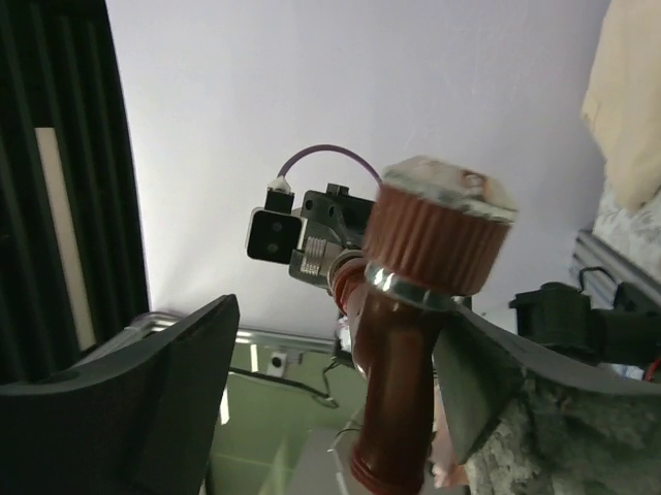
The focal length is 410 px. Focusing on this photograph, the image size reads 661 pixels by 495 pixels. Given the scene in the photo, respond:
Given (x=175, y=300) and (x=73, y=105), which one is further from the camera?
(x=73, y=105)

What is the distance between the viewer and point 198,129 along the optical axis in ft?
2.667

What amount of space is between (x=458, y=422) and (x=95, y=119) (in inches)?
97.89

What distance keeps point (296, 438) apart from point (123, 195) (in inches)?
80.48

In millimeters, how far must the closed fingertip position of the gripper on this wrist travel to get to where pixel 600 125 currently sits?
588

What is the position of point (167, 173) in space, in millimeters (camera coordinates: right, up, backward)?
(-356, 168, -862)

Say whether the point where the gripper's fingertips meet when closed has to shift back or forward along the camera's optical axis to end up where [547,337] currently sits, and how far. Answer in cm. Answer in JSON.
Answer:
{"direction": "forward", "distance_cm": 28.7}

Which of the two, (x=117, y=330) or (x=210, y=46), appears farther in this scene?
(x=117, y=330)

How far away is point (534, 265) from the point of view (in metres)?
0.758

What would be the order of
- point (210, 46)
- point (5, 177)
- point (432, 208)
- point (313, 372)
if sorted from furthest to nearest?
point (5, 177) → point (313, 372) → point (210, 46) → point (432, 208)

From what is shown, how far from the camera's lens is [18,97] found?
168.9 cm

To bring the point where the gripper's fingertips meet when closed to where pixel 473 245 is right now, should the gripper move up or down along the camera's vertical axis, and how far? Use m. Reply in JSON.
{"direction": "up", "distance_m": 0.020}

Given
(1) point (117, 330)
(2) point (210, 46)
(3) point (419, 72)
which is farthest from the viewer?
(1) point (117, 330)

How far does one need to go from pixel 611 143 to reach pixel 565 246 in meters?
0.251

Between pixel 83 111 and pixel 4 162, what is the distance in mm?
469

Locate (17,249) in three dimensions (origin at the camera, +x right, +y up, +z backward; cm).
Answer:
(-142.6, 1.4, -179.7)

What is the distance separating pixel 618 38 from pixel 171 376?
63.7 centimetres

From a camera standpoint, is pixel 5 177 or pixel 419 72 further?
pixel 5 177

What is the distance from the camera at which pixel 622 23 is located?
1.580ft

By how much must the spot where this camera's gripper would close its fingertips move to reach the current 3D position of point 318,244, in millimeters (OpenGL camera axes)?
(-11, 24, -148)

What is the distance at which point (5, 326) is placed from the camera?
5.863 ft

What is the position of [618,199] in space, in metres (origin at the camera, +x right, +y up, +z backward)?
(0.375, 0.070, -0.528)

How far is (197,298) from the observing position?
95.4 centimetres

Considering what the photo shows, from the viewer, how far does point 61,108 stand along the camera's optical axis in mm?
1965

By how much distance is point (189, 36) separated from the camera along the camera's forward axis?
0.755 m

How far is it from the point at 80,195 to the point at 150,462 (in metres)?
2.452

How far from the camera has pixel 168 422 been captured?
9.0 cm
